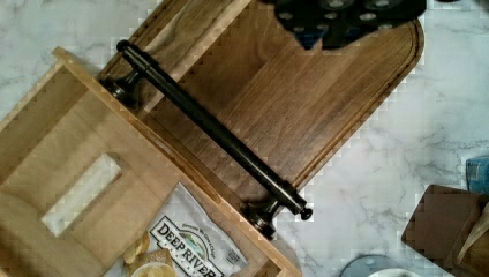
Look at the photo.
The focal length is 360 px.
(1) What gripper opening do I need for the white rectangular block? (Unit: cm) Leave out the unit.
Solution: 2.9
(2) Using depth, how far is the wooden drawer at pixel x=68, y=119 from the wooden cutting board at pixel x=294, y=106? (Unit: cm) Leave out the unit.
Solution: 30.3
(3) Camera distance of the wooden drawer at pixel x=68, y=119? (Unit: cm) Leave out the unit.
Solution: 47.8
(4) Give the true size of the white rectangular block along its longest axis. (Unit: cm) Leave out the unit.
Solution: 11.7
